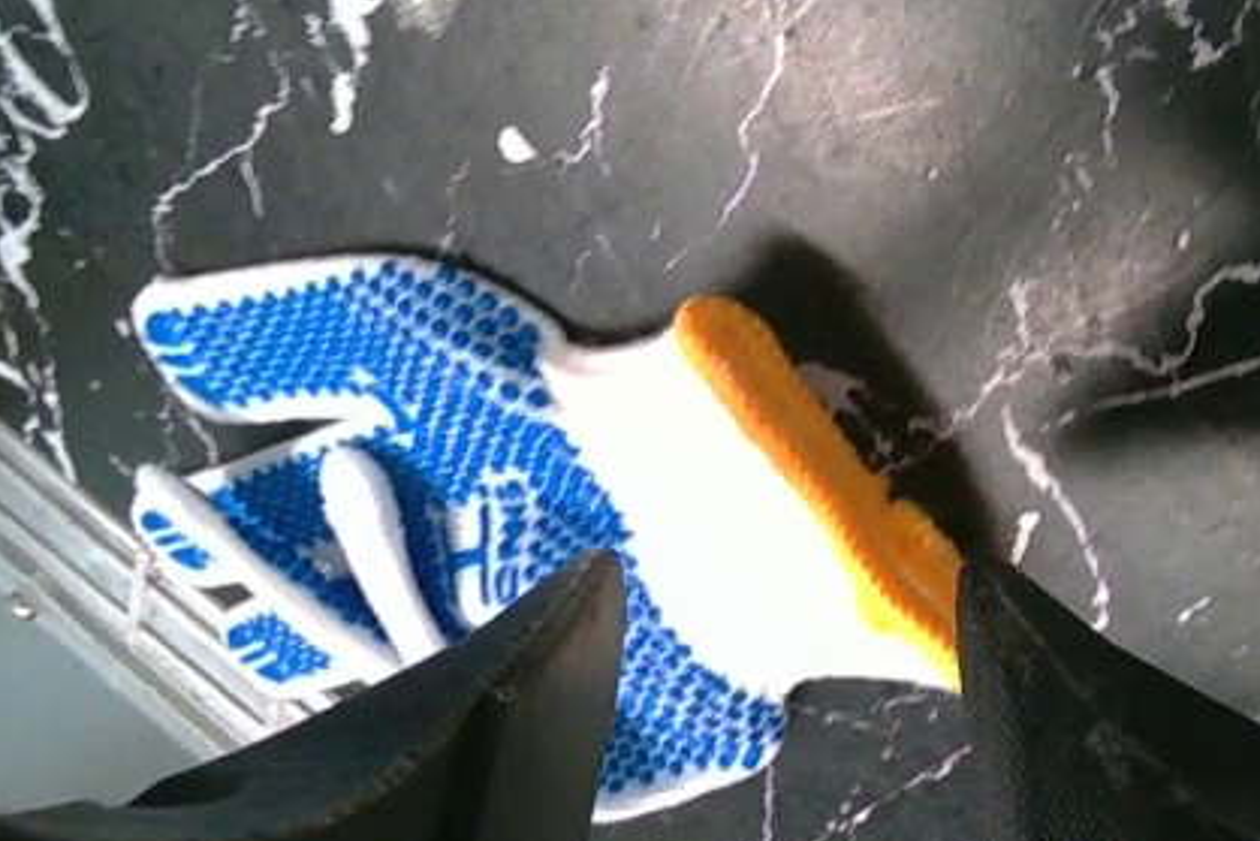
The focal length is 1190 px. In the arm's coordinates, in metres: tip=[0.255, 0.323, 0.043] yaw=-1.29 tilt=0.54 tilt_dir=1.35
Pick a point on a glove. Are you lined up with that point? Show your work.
Glove: at (483, 447)
Going straight down, the gripper lands at: (832, 518)
Offset right in the image ~ -0.073 m
Offset up in the image ~ -0.021 m (measured in the arm's xy plane; from this camera angle, the point appears above the landing spot)
Image right, in the arm's axes = (cos(yaw), sin(yaw)) = (cos(-1.29), sin(-1.29)) = (0.277, -0.961)
Image up, in the arm's axes = (-sin(yaw), cos(yaw)) = (0.961, 0.277)
Move = offset right * image right + offset up * image up = -0.073 * (0.277, -0.961) + (-0.021) * (0.961, 0.277) = (-0.040, 0.064) m
Target = tip + move = (0.255, 0.323) + (-0.040, 0.064) = (0.215, 0.387) m
Length of the move = sqrt((-0.040)**2 + 0.064**2) = 0.075 m
Lined up (within 0.02 m)? 0.075 >= 0.02, so no
